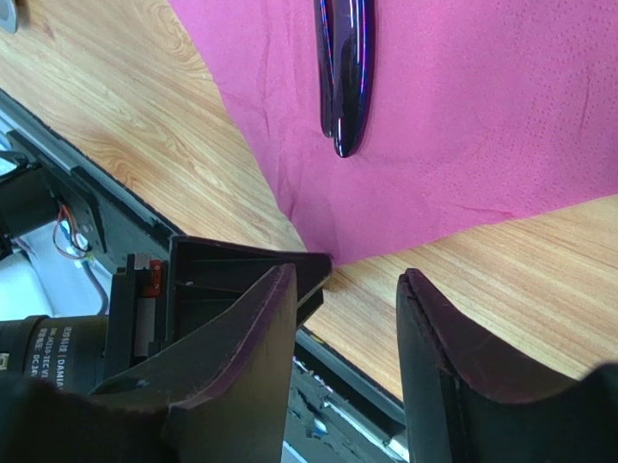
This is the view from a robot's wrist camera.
How far away from the viewer does point (602, 36) sit?
=> 143 mm
How far away from the viewer does point (351, 242) sit?
=> 273 mm
How far away from the viewer does point (106, 100) sit?
=> 422 mm
How far away from the viewer does point (433, 362) sit?
=> 87 mm
How far away from the viewer does point (213, 146) sit?
=> 334 mm
How far away from the viewer does point (479, 204) sit?
=> 201 mm
